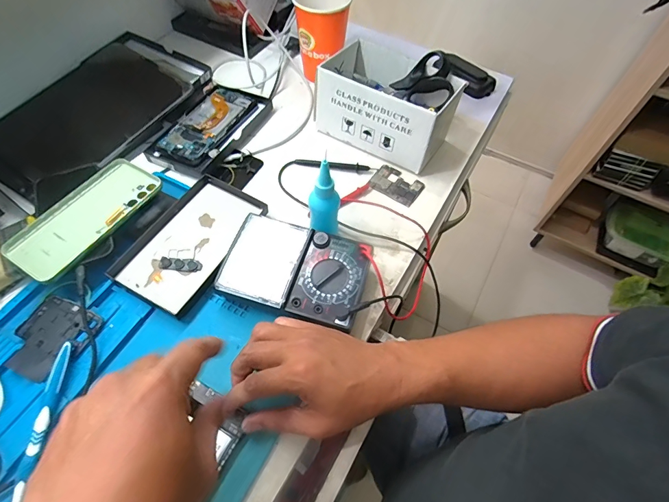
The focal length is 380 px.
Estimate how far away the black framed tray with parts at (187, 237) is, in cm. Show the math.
Opposite edges: (236, 188), (138, 295)
True size ≈ 17.2 cm
Size in the image = √((236 − 138)² + (295 − 188)²) = 145 px
Depth = focal length × true size / size in the image = 380 × 17.2 / 145 = 45.1 cm
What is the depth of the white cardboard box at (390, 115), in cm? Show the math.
Opposite edges: (317, 70), (449, 128)
True size ≈ 20.4 cm
Size in the image = √((449 − 317)² + (128 − 70)²) = 144 px
Depth = focal length × true size / size in the image = 380 × 20.4 / 144 = 53.8 cm
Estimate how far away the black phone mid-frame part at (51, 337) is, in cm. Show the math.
Opposite edges: (79, 306), (16, 373)
True size ≈ 9.2 cm
Size in the image = √((79 − 16)² + (373 − 306)²) = 92 px
Depth = focal length × true size / size in the image = 380 × 9.2 / 92 = 38.0 cm
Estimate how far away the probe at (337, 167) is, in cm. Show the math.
Opposite edges: (295, 160), (371, 170)
True size ≈ 10.8 cm
Size in the image = √((371 − 295)² + (170 − 160)²) = 77 px
Depth = focal length × true size / size in the image = 380 × 10.8 / 77 = 53.3 cm
